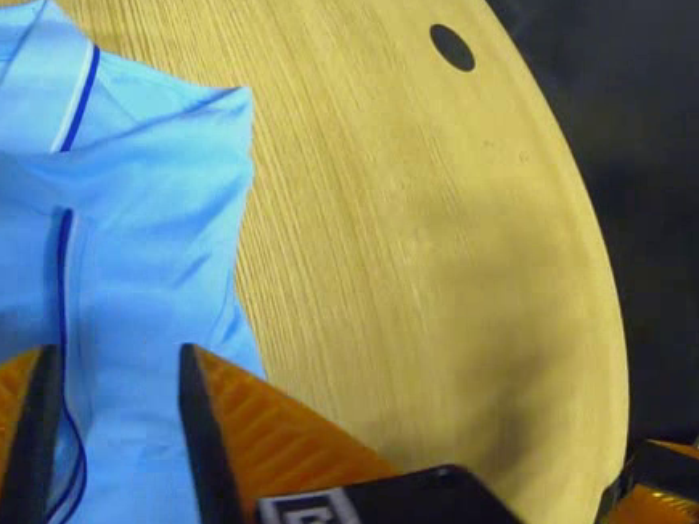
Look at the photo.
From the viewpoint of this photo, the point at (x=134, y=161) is twenty-two centimetres away.
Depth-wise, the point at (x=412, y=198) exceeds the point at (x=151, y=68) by ten centimetres.
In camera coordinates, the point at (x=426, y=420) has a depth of thirty centimetres.
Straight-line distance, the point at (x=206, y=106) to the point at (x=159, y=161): five centimetres.
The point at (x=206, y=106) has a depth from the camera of twenty-four centimetres.
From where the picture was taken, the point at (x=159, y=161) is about twenty-two centimetres away.
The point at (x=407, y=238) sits thirty-three centimetres from the camera.
